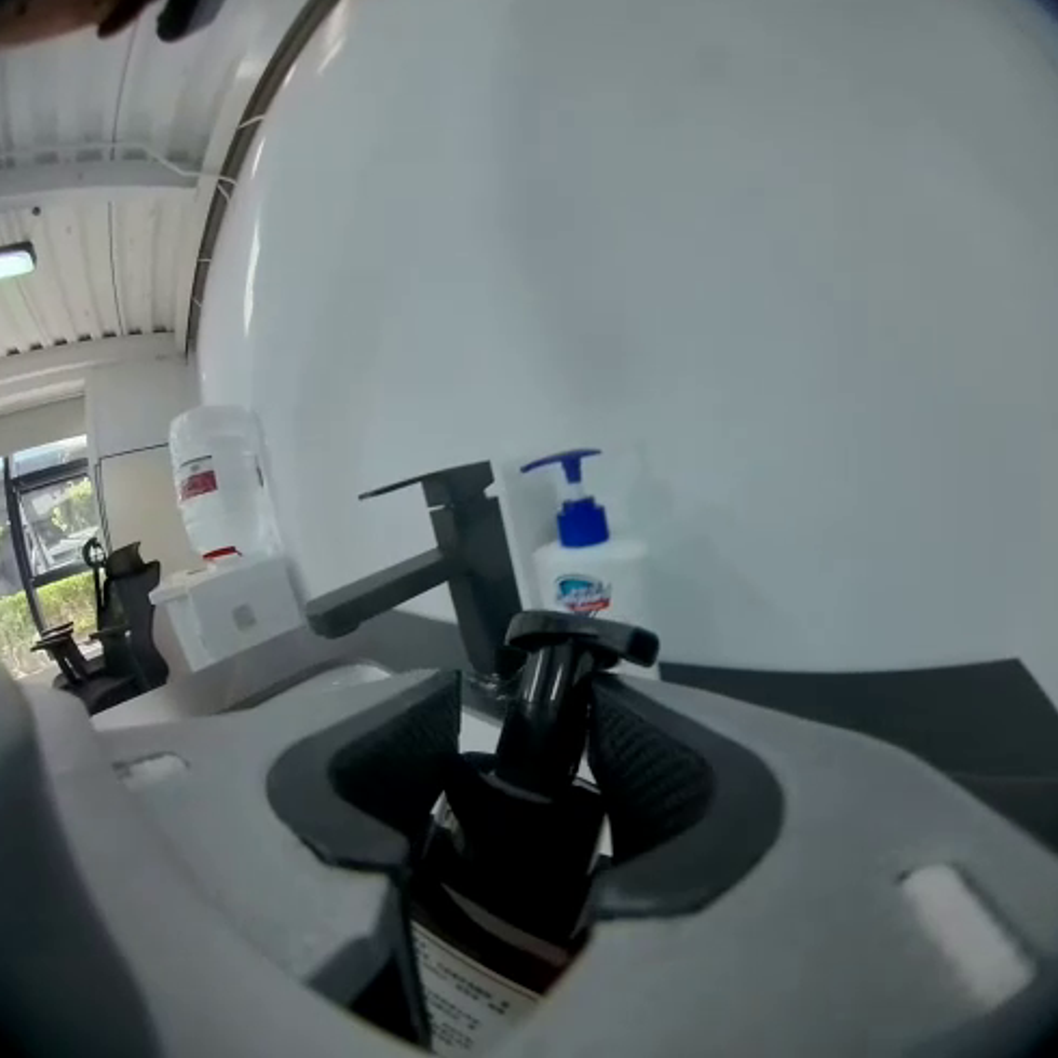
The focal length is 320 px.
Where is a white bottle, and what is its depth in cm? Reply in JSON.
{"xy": [592, 575], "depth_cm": 17.1}
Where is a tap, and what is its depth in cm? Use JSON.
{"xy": [471, 560], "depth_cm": 22.8}
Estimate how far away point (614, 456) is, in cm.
22.5
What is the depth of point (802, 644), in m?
0.170
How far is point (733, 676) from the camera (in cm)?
18.4
